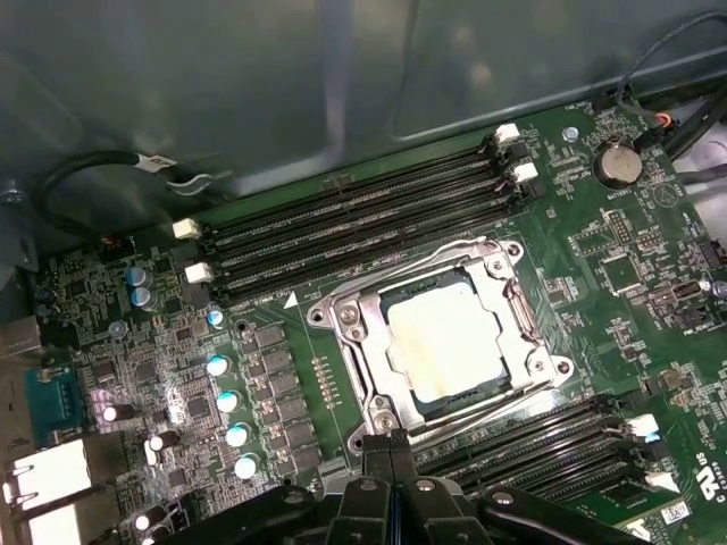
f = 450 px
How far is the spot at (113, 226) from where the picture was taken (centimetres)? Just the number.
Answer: 19.1
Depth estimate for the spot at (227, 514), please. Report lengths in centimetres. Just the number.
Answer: 9.8
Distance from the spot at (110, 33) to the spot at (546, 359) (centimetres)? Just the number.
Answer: 18.9
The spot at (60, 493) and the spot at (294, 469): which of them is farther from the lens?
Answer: spot at (294, 469)
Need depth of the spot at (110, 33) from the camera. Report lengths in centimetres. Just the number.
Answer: 11.0
